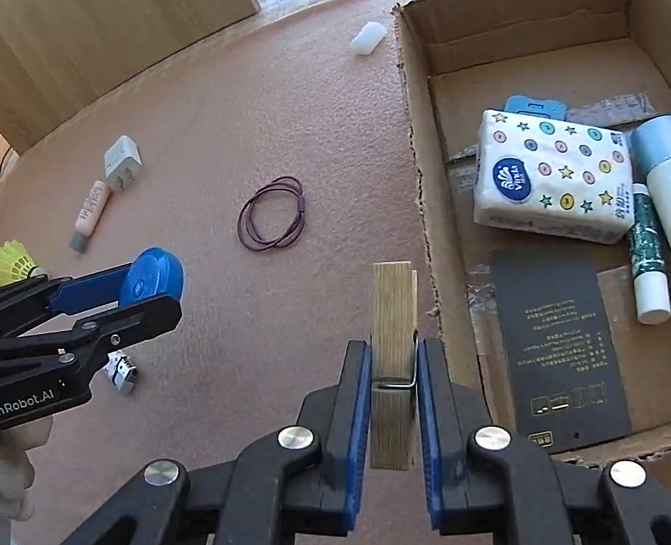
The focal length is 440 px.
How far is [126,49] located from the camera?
0.481 m

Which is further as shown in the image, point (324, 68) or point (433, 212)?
point (324, 68)

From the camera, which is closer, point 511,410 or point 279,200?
point 511,410

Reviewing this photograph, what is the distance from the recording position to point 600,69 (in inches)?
8.65

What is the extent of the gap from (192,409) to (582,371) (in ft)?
0.726

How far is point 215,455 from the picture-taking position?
0.783ft

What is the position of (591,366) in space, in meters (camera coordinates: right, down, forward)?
(0.110, 0.043, 0.166)

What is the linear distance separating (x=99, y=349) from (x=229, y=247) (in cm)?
14.0

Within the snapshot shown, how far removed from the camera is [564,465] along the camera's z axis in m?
0.071

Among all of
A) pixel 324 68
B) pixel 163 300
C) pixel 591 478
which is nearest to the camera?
pixel 591 478

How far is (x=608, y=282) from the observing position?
176mm

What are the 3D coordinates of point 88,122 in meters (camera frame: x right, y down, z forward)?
(-0.357, -0.201, 0.525)

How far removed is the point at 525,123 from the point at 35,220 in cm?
57.6

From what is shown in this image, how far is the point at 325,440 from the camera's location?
8.4 cm

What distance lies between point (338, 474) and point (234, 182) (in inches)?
10.91

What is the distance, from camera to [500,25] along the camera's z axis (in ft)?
0.768

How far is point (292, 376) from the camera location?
0.237 m
